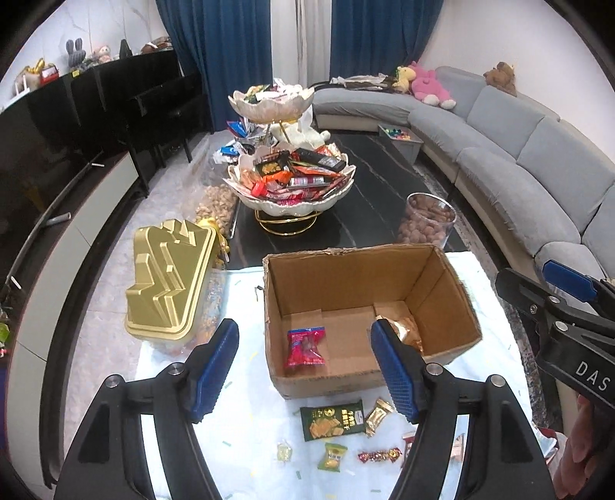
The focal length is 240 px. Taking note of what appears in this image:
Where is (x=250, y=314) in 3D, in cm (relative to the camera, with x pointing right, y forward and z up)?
(-9.3, 39.1, -9.1)

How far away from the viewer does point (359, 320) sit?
37.4 centimetres

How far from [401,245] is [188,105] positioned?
6.846 ft

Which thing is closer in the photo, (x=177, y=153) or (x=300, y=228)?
(x=300, y=228)

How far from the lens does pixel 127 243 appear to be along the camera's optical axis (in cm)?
110.7

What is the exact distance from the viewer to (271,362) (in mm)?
195

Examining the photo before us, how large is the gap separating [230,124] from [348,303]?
766 mm

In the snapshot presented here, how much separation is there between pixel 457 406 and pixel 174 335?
0.30 m

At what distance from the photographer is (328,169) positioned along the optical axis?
1.578 ft

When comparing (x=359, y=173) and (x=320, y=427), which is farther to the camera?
(x=359, y=173)

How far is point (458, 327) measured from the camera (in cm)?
24.6

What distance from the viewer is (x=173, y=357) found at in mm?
332

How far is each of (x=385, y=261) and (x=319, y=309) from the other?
0.446ft

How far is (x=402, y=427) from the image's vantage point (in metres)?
0.26

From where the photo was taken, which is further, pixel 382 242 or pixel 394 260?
pixel 382 242

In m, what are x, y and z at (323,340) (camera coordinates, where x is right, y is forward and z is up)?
(0.029, 0.352, -0.123)

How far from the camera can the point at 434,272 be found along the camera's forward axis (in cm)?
29.8
